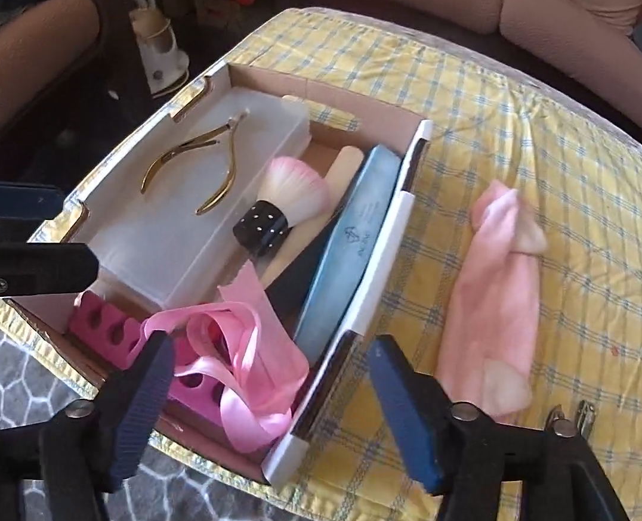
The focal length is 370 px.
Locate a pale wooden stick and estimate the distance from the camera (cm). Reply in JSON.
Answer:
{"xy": [339, 168], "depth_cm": 26.9}

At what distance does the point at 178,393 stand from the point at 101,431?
121mm

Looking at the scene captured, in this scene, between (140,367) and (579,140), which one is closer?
(140,367)

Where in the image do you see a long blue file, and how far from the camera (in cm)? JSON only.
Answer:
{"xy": [349, 250], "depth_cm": 22.9}

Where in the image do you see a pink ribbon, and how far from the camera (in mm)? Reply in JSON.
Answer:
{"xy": [232, 353], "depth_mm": 173}

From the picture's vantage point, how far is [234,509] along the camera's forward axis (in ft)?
0.550

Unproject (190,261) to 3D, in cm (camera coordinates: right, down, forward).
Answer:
(-7.1, 0.1, 19.0)

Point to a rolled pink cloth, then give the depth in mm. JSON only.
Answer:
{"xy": [496, 297], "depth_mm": 228}

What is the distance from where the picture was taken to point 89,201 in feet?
0.612

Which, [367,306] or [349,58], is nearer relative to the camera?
[367,306]

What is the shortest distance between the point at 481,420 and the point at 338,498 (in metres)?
0.140

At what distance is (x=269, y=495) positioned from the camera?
173mm

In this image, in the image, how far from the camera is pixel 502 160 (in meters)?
0.315

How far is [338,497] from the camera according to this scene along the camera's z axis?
175 millimetres

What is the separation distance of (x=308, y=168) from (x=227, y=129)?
0.218 ft

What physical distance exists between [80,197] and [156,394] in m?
0.156

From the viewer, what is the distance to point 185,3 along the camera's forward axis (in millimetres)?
1124

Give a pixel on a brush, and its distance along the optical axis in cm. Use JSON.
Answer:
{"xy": [286, 208], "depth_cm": 22.5}

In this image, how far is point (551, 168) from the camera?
32.2cm

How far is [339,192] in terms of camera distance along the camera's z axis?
0.845ft

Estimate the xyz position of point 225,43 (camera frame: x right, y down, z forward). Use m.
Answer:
(-0.314, -0.755, 1.087)

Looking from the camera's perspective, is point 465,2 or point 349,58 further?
point 465,2
